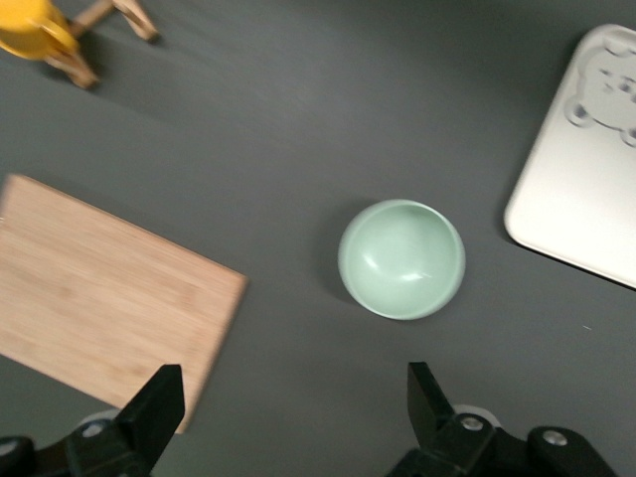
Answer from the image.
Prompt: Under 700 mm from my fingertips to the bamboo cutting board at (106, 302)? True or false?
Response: true

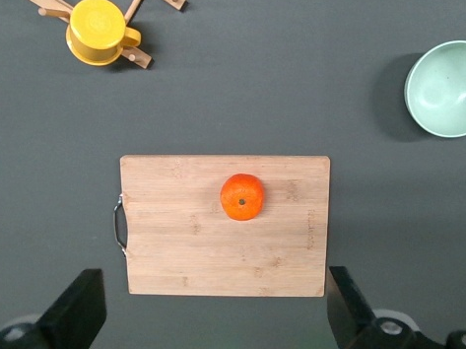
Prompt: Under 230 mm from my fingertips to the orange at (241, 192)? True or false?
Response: false

